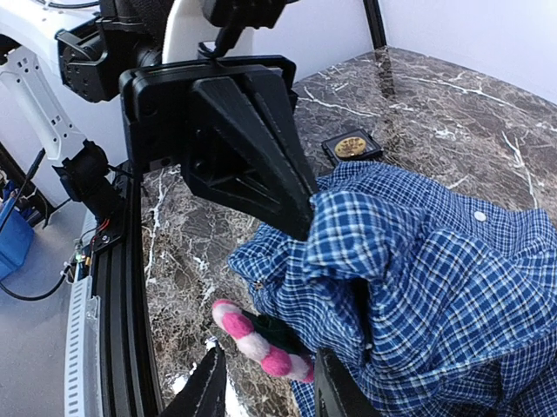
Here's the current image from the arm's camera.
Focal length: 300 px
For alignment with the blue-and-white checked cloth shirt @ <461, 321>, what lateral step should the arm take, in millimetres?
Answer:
Roughly 67 mm right.
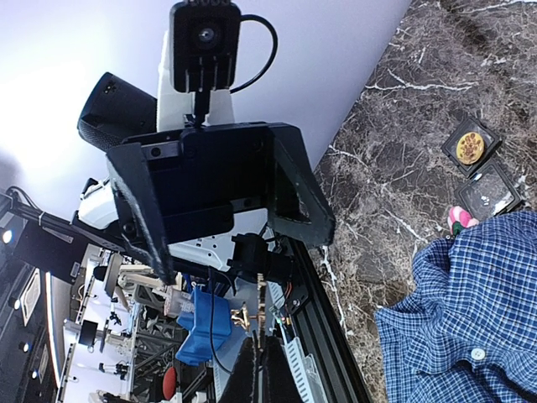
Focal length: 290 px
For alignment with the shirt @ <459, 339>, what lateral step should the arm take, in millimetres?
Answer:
Roughly 141 mm right.
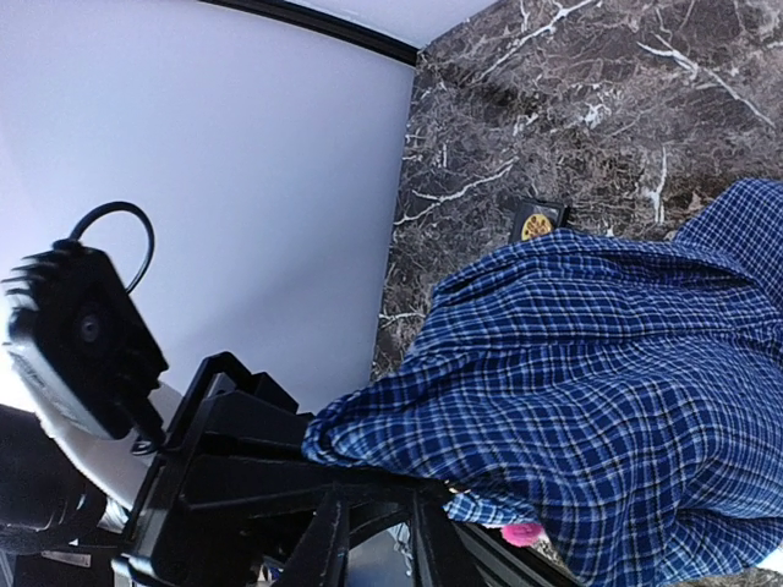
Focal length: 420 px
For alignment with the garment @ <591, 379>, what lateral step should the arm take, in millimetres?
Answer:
Roughly 66 mm right.
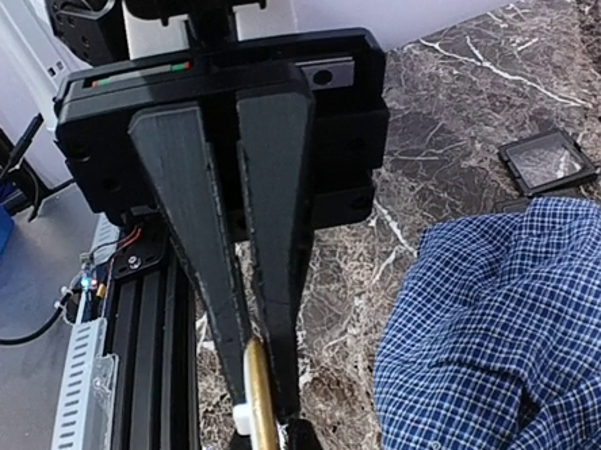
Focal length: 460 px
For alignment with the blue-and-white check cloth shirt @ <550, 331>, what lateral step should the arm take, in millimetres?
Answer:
Roughly 133 mm right.
